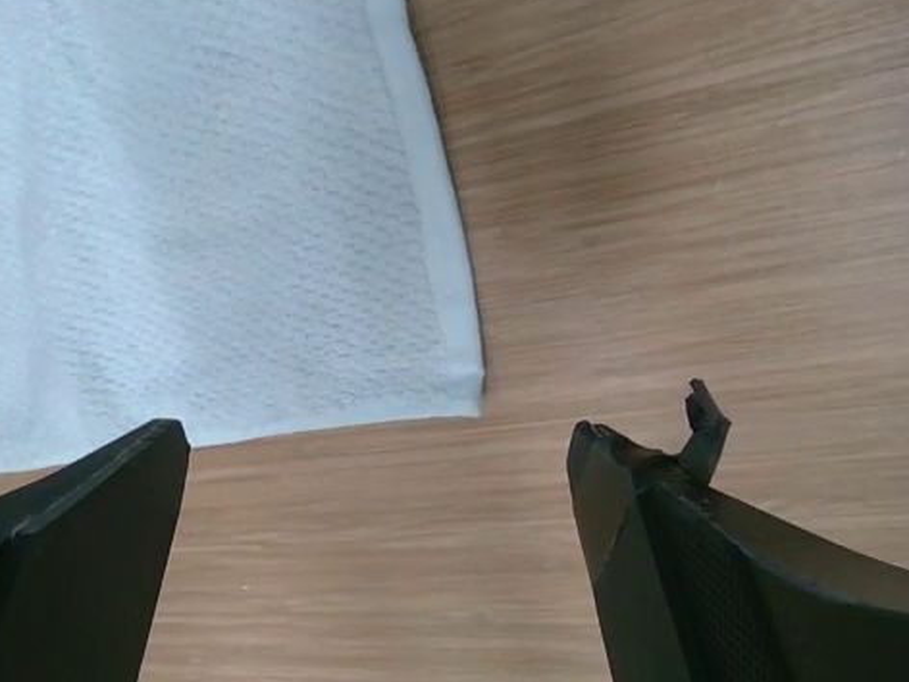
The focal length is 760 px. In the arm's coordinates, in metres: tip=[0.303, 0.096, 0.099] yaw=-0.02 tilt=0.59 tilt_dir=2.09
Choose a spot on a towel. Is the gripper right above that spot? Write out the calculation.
Towel: pixel (108, 172)
Going straight down, the gripper lands at: (472, 304)
Offset right in the picture ≈ -0.123 m
Offset up in the picture ≈ 0.032 m
Picture right, in the arm's axes = (cos(yaw), sin(yaw)) = (cos(-0.02), sin(-0.02)) = (1.000, -0.020)
Picture up, in the arm's axes = (-sin(yaw), cos(yaw)) = (0.020, 1.000)
Move = offset right × picture right + offset up × picture up = -0.123 × (1.000, -0.020) + 0.032 × (0.020, 1.000) = (-0.122, 0.034) m
Target = tip + move = (0.303, 0.096) + (-0.122, 0.034) = (0.181, 0.130) m
Distance to move = √((-0.122)² + 0.034²) = 0.127 m
Lined up (within 0.02 m)? 0.127 ≥ 0.02, so no
